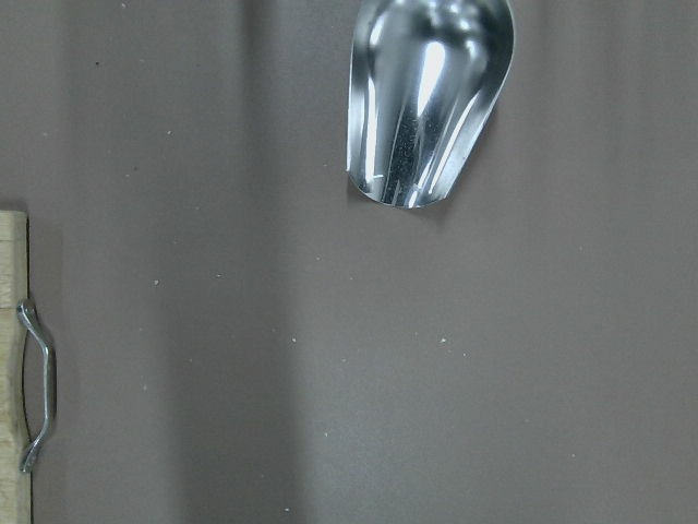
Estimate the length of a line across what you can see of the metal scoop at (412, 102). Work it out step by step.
Actual span: about 9.1 cm
Edge pixels: (349, 100), (493, 105)
Span in pixels = sqrt((493 - 349)^2 + (105 - 100)^2) = 144 px
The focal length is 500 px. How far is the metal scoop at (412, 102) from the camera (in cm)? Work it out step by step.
Depth = focal length * actual span / span in pixels = 500 * 9.1 / 144 = 31.6 cm
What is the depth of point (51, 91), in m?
0.34
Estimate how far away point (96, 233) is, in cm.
34.7
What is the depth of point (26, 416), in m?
0.35
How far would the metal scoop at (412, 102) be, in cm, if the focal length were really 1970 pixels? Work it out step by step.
Depth = focal length * actual span / span in pixels = 1970 * 9.1 / 144 = 124.5 cm
